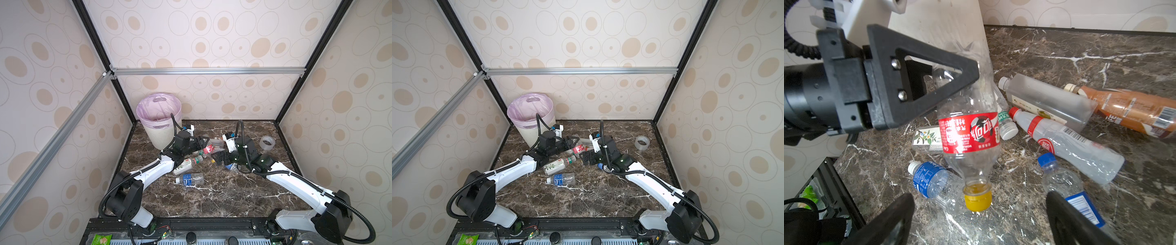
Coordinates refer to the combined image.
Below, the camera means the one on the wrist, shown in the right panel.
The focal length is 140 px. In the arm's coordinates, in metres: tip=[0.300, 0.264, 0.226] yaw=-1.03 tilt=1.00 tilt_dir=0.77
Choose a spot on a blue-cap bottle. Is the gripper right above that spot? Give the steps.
Blue-cap bottle: at (1066, 185)
Going straight down, the gripper lands at: (1014, 200)
Gap right in the picture ≈ 0.088 m
Gap up in the picture ≈ 0.018 m
Picture right, in the arm's axes = (cos(yaw), sin(yaw)) = (cos(-1.03), sin(-1.03)) = (0.515, -0.857)
Picture up, in the arm's axes = (-sin(yaw), cos(yaw)) = (0.857, 0.515)
Move = gap right · picture right + gap up · picture up = 0.088 · (0.515, -0.857) + 0.018 · (0.857, 0.515) = (0.061, -0.066) m
Goal = tip + move = (0.300, 0.264) + (0.061, -0.066) = (0.361, 0.198) m
Length of the move = √(0.061² + (-0.066)²) = 0.090 m
Lined up (within 0.02 m)? 0.090 ≥ 0.02, so no
